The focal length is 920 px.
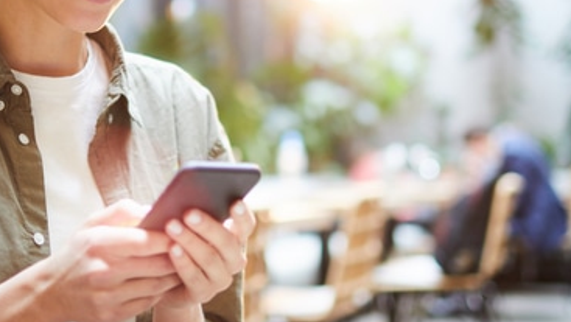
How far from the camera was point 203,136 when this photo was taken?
1.40 meters

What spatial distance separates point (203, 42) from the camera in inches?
286

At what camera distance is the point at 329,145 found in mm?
9416

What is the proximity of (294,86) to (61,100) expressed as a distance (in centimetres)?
816

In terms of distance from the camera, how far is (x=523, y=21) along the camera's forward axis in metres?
9.98

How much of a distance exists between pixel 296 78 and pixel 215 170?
28.4ft

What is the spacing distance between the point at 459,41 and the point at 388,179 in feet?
12.3

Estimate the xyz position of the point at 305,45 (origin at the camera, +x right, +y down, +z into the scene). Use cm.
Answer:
(24, -136, 1088)

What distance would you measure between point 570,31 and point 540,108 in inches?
34.1

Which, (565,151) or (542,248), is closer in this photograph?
(542,248)

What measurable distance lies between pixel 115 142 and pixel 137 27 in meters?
6.33

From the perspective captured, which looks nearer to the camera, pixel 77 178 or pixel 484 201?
pixel 77 178

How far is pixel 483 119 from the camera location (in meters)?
10.3

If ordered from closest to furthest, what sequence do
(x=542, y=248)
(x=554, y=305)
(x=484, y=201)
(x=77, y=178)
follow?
(x=77, y=178), (x=484, y=201), (x=542, y=248), (x=554, y=305)

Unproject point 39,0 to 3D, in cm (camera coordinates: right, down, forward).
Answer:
(-31, -20, 114)

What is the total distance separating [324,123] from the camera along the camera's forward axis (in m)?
9.30

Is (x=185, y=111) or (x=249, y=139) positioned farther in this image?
(x=249, y=139)

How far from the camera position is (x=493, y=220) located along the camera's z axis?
5241 mm

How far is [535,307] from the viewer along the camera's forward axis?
755 cm

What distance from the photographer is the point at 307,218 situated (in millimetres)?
4683

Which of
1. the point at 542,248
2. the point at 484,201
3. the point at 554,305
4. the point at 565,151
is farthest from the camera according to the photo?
the point at 565,151

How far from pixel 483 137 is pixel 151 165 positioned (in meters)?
6.04

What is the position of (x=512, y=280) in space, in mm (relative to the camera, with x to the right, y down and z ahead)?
(1811, 951, 7589)
